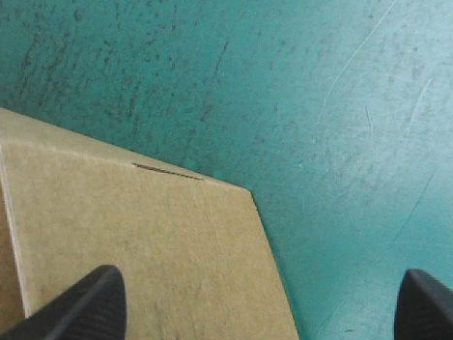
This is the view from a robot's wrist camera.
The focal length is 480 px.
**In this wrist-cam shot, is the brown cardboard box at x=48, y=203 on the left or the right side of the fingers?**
left

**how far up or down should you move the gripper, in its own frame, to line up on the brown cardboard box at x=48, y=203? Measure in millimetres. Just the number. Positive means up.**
25

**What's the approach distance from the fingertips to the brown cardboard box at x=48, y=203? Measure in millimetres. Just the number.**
6

